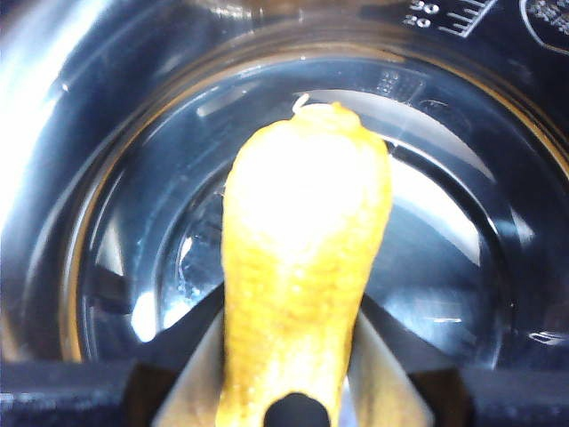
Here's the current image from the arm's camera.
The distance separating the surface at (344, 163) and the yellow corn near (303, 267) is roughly 0.024 metres.
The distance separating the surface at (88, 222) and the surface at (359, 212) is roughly 0.124 metres.
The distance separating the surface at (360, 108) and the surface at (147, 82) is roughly 0.092 metres.
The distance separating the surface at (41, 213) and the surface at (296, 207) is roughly 0.106 metres.
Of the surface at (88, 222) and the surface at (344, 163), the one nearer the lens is the surface at (344, 163).
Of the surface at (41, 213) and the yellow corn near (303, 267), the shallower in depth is the yellow corn near (303, 267).
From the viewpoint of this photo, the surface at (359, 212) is 0.088 metres away.
